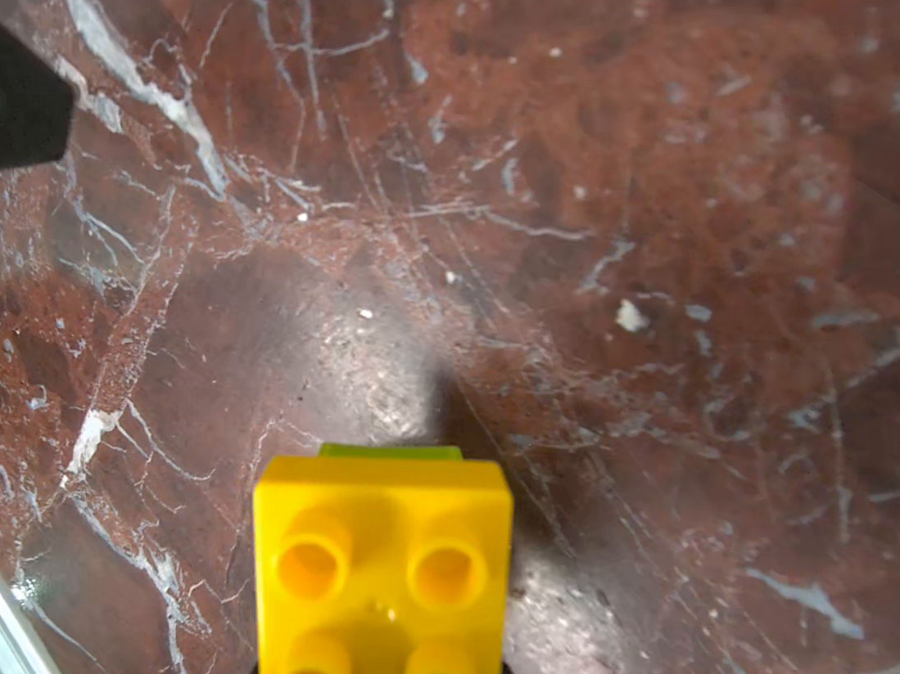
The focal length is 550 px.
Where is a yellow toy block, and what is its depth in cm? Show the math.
Position in the image: (380, 534)
Edges: (257, 592), (505, 601)
Apparent size = √((505 - 257)² + (601 - 592)²) = 248 px
True size ≈ 3.5 cm
Depth = focal length × true size / apparent size = 550 × 3.5 / 248 = 7.8 cm
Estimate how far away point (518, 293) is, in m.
0.130
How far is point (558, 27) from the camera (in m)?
0.115
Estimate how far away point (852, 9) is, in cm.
9.4
